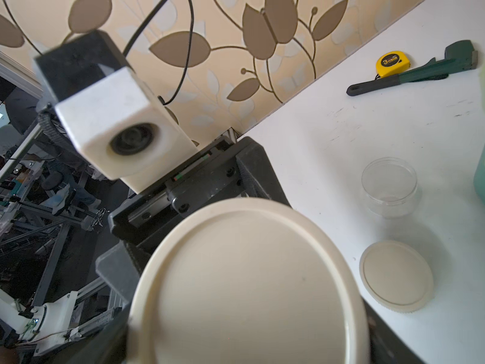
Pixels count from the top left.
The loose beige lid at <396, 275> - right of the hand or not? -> Yes
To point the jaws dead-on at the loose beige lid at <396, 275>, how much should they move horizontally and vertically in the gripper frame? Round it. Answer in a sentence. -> The alignment correction needed for the loose beige lid at <396, 275> in the tool frame is 19 cm to the right and 13 cm down.
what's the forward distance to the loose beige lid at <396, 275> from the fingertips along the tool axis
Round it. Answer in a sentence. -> Ignoring sideways offset, the loose beige lid at <396, 275> is ahead of the fingertips along the gripper's pointing direction by 12 cm.
